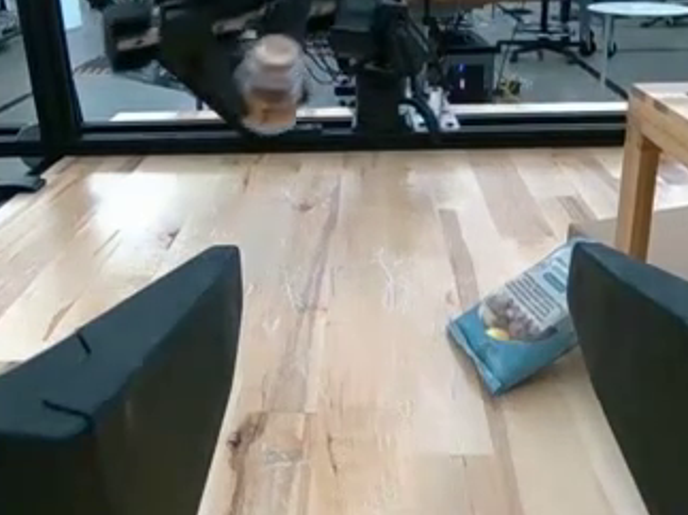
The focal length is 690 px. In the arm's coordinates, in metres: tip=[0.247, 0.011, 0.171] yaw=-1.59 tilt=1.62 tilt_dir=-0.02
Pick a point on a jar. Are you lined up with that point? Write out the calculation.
Jar: at (269, 81)
Where the gripper would land if lowered straight down: below the image
Offset right in the image ≈ -0.063 m
Offset up in the image ≈ 0.360 m
Image right, in the arm's axes = (cos(yaw), sin(yaw)) = (cos(-1.59), sin(-1.59)) = (-0.019, -1.000)
Image up, in the arm's axes = (-sin(yaw), cos(yaw)) = (1.000, -0.019)
Move = offset right × image right + offset up × image up = -0.063 × (-0.019, -1.000) + 0.360 × (1.000, -0.019) = (0.361, 0.056) m
Target = tip + move = (0.247, 0.011) + (0.361, 0.056) = (0.608, 0.067) m
Length of the move = √(0.361² + 0.056²) = 0.365 m
Lined up (within 0.02 m)? 0.365 ≥ 0.02, so no
